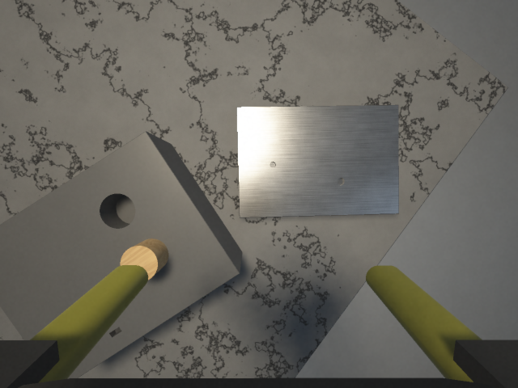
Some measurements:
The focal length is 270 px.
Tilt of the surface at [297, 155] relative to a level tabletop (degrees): 0°
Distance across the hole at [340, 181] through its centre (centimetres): 1 centimetre
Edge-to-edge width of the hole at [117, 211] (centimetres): 3 centimetres
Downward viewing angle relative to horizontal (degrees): 87°
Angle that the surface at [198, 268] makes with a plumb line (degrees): 90°
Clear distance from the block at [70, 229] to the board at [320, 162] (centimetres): 2 centimetres
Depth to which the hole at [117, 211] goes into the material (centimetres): 3 centimetres
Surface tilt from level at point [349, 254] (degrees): 0°
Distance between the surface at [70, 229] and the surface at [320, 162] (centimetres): 26 centimetres
